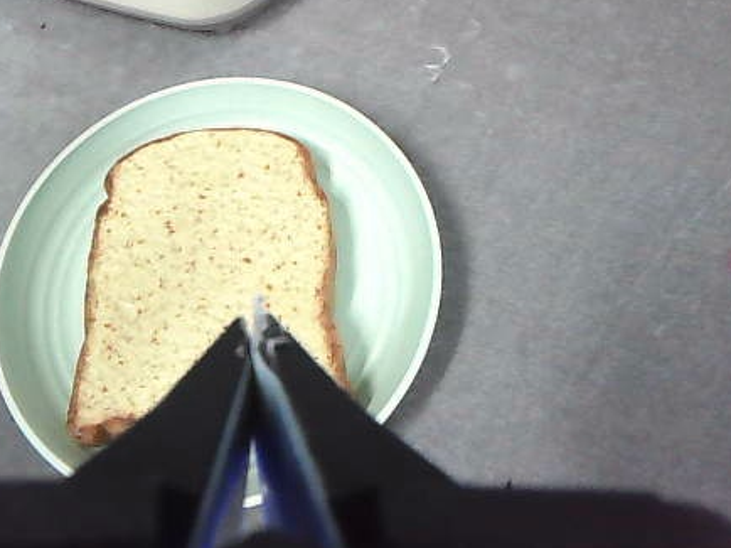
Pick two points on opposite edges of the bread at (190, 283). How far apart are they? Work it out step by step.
Actual span ≈ 11.0 cm
Edges: (86, 293), (334, 270)
Apparent span = √((334 − 86)² + (293 − 270)²) = 249 px
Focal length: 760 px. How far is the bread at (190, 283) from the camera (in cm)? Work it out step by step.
Depth = focal length × actual span / apparent span = 760 × 11.0 / 249 = 33.6 cm
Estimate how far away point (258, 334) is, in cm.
12.0
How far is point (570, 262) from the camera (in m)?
0.33
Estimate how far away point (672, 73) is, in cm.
36.0
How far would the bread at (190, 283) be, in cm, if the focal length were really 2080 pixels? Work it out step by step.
Depth = focal length × actual span / apparent span = 2080 × 11.0 / 249 = 91.9 cm
